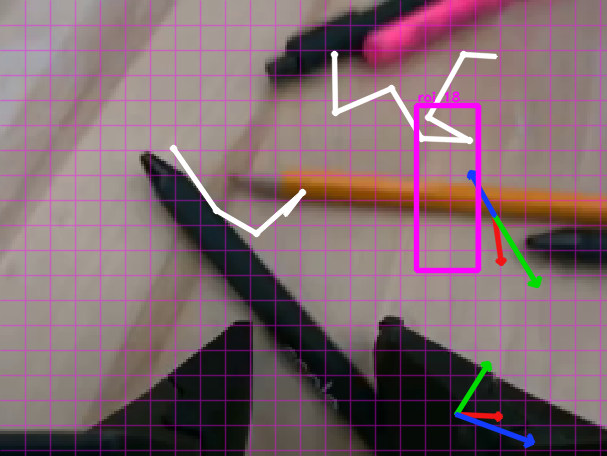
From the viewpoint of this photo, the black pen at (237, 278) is 11.4cm away.
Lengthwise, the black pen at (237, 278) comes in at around 9.0cm.
